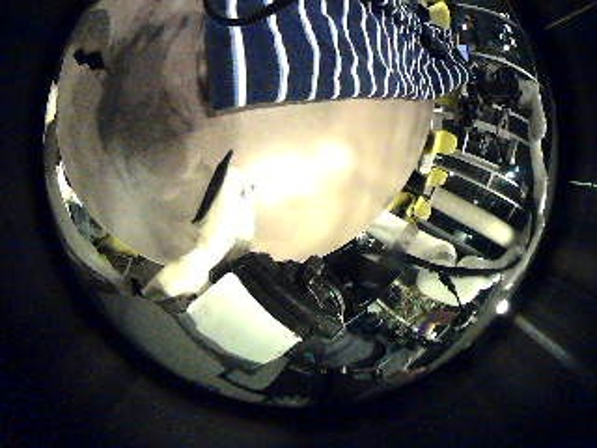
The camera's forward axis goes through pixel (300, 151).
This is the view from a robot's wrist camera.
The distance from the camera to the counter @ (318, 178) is 6 inches.
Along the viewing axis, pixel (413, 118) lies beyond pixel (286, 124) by 6 inches.
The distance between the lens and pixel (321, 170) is 6 inches.
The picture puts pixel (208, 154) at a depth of 4 inches.
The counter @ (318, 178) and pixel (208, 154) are 4 inches apart.
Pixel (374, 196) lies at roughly 10 inches from the camera.
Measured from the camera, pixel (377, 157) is 8 inches away.
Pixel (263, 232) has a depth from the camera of 5 inches.
